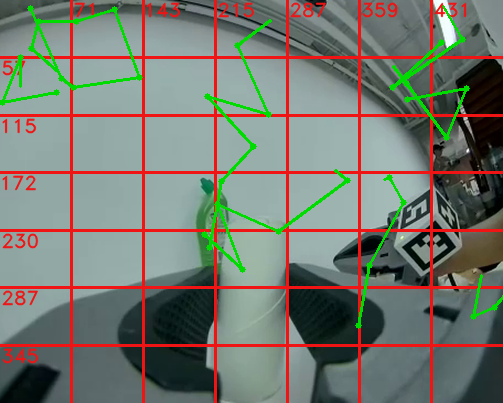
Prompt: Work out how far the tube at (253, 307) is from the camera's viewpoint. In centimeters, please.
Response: 10.0

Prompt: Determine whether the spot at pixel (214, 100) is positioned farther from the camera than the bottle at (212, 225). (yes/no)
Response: yes

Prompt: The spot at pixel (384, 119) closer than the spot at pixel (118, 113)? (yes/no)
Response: no

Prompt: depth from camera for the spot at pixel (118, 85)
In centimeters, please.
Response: 40.1

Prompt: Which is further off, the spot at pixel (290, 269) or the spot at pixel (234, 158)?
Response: spot at pixel (234, 158)

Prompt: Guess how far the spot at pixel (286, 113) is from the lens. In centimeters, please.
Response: 69.8

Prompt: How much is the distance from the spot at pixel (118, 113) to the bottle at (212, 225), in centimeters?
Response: 45.5

